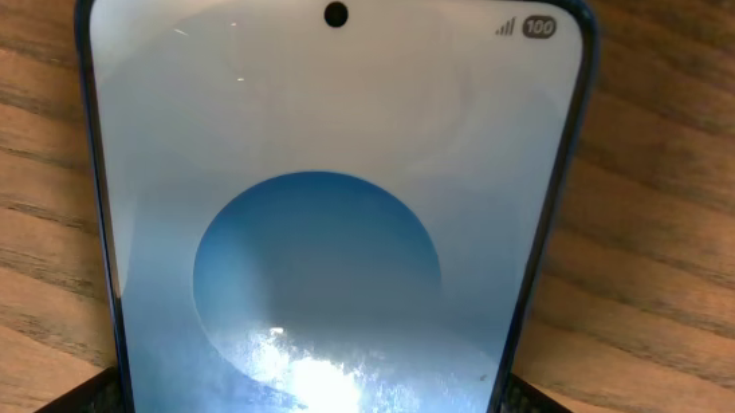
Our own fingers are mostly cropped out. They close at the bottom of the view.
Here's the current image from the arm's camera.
> What move do the gripper fingers need, in their own frame, to reach the phone near (333,136)? Give it in centimetres. A rough figure will do. Reply in plain English.
Estimate: 0 centimeters to the right, 6 centimeters up and 0 centimeters back.
